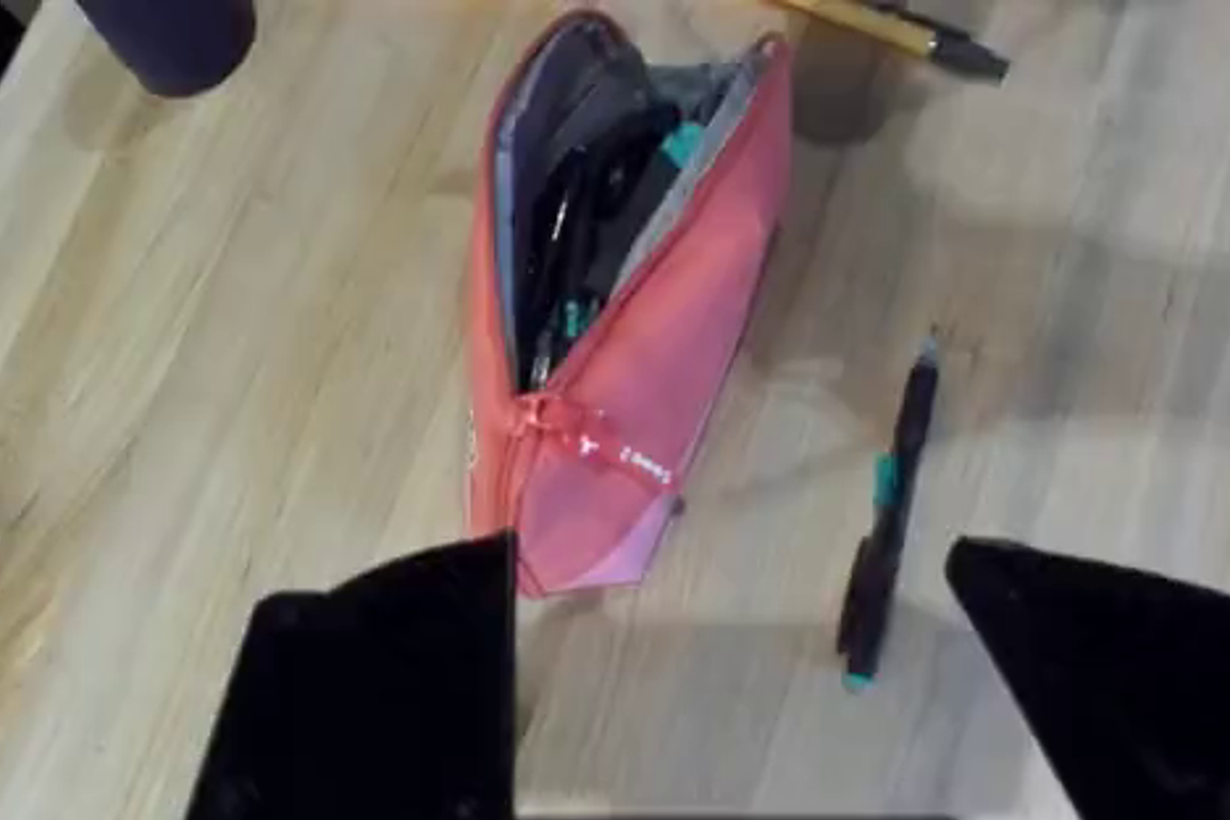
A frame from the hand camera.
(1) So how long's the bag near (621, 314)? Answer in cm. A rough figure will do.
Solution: About 22 cm.
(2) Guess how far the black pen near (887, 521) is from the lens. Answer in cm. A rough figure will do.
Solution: About 38 cm.
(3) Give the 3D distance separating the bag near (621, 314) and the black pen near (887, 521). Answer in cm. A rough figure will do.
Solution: About 14 cm.
